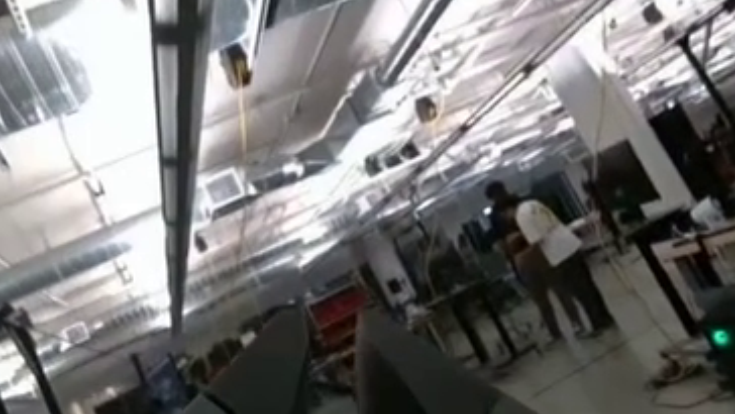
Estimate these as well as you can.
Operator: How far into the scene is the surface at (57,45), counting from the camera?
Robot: 236.4 centimeters
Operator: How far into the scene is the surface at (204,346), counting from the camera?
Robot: 539.3 centimeters
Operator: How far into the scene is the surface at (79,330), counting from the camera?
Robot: 512.9 centimeters
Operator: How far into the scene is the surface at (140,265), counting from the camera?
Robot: 542.5 centimeters
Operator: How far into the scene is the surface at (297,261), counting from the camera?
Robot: 583.2 centimeters
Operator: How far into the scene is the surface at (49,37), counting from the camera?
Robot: 232.0 centimeters
